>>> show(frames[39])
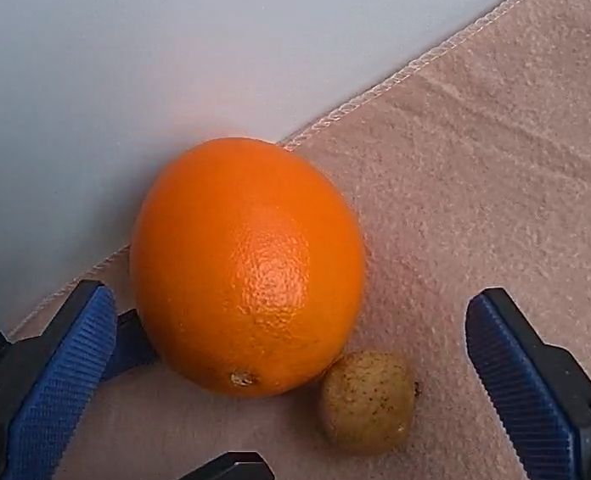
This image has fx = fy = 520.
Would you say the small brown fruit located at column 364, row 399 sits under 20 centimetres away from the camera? yes
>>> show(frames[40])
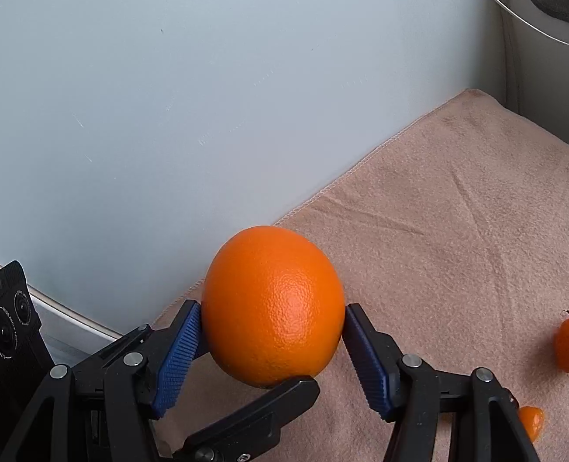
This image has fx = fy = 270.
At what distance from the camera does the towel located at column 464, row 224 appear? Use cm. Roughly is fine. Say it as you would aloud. fifteen centimetres
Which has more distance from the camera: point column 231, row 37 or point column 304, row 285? point column 231, row 37
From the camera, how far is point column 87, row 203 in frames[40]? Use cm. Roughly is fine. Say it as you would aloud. fourteen centimetres
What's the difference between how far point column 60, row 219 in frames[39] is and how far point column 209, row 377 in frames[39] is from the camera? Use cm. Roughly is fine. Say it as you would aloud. five centimetres
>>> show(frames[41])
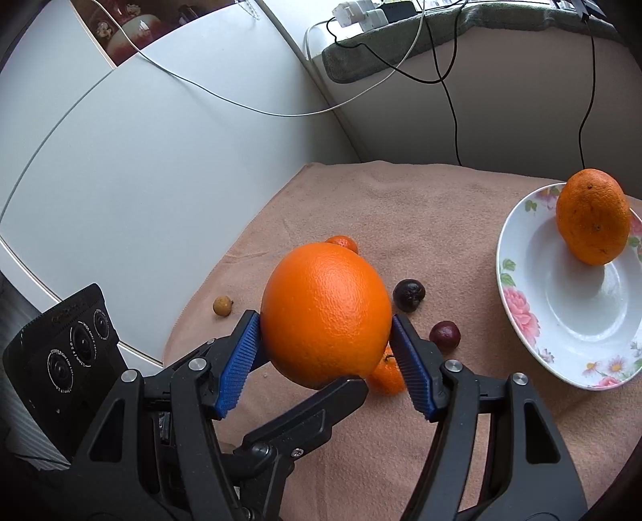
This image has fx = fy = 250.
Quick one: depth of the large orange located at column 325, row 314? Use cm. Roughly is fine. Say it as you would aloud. nine centimetres
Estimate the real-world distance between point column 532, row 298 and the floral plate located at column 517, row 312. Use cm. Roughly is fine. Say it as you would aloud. three centimetres
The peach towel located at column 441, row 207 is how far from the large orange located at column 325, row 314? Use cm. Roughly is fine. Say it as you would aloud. twenty-one centimetres
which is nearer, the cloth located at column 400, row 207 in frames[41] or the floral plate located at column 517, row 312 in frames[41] the floral plate
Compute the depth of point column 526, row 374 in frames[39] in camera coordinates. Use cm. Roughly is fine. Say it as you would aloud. eight centimetres
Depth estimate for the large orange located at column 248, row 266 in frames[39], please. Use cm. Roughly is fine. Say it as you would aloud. twelve centimetres
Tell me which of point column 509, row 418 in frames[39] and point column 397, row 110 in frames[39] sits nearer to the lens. point column 509, row 418 in frames[39]
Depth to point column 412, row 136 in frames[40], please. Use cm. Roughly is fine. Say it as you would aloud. twenty-one centimetres
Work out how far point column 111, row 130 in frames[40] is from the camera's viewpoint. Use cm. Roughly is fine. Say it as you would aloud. twelve centimetres
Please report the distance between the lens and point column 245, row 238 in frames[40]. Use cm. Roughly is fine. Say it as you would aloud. eleven centimetres
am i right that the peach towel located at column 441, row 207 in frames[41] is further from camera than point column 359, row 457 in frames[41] yes
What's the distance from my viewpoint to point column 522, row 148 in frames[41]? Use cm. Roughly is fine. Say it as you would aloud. twenty-seven centimetres
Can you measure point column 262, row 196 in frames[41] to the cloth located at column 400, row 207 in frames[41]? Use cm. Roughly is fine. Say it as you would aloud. twenty-six centimetres
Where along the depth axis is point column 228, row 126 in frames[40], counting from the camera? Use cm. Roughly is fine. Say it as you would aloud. sixteen centimetres
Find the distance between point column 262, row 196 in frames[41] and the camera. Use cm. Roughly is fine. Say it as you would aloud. forty-three centimetres
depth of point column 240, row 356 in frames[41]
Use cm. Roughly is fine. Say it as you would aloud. eight centimetres
